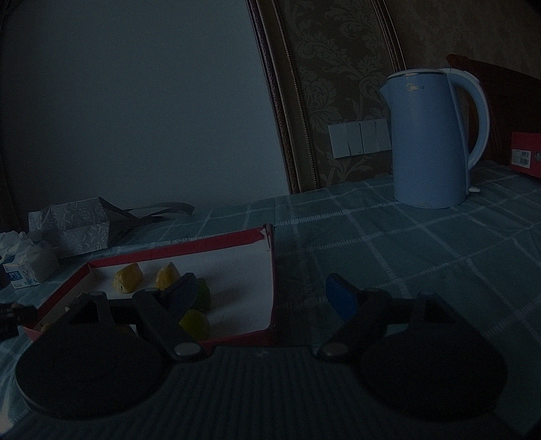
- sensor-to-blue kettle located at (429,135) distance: 31.8 cm.
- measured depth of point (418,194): 35.6 cm.
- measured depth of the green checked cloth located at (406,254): 25.1 cm.
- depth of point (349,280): 23.9 cm.
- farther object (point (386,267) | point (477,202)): Point (477,202).
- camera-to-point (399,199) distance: 40.0 cm.
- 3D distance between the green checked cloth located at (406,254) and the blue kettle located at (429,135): 20.8 cm.
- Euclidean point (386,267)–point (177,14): 84.2 cm.
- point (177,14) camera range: 56.1 cm.
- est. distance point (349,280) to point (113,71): 87.8 cm.
